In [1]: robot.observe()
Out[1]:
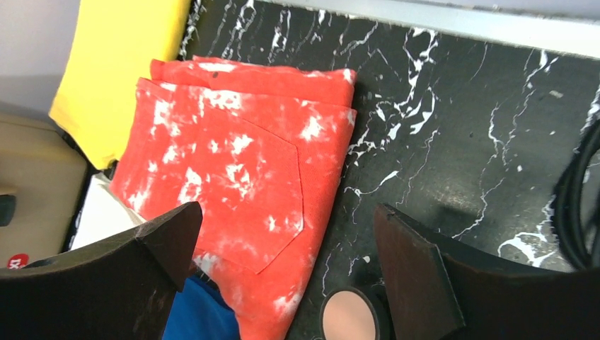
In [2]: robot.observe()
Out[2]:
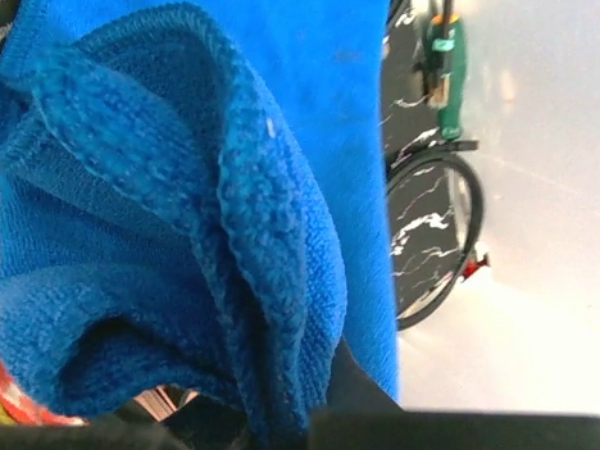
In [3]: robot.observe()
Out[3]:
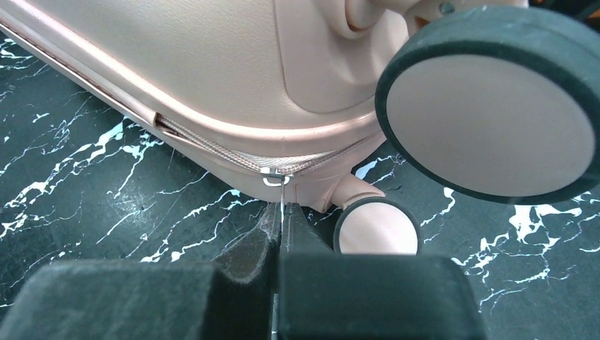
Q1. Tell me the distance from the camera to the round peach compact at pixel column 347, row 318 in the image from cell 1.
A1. 21 centimeters

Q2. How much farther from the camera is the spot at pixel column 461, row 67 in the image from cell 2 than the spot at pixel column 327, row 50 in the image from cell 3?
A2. 28 centimeters

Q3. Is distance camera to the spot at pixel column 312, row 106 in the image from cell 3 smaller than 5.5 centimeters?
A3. No

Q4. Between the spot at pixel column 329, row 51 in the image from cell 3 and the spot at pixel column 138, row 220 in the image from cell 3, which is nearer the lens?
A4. The spot at pixel column 329, row 51 in the image from cell 3

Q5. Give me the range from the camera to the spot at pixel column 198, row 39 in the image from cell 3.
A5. 10 centimeters

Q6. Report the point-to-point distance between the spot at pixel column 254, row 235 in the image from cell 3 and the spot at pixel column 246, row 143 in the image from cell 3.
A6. 4 centimeters

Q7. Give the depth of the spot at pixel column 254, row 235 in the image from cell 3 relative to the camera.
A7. 10 centimeters

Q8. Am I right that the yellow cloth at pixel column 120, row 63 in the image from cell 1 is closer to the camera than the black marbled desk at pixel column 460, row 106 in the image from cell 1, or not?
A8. No

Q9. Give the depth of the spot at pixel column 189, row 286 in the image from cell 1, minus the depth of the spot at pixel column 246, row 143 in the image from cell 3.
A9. 22 centimeters

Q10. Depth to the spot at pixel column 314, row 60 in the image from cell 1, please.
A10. 31 centimeters

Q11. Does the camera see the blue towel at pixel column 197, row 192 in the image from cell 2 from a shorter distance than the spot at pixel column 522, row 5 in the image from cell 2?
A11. Yes

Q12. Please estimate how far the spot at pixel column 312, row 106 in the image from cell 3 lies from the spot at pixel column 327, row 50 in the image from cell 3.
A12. 2 centimeters

